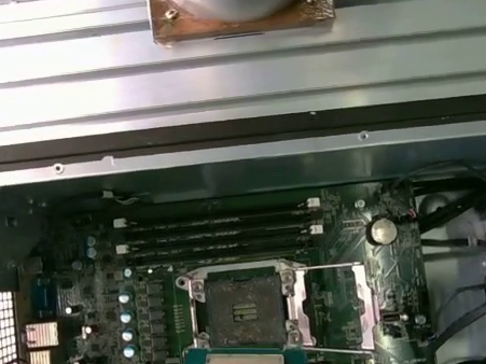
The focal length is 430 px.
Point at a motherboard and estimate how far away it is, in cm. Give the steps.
Position in the image: (314, 270)
Opposite edges: (25, 331), (429, 316)
Size in the image = √((429 - 25)² + (331 - 316)²) = 404 px
True size ≈ 30.3 cm
Distance = focal length × true size / size in the image = 430 × 30.3 / 404 = 32.2 cm
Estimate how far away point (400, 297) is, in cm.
33.2
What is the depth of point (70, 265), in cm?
33.8
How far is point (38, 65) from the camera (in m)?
0.367
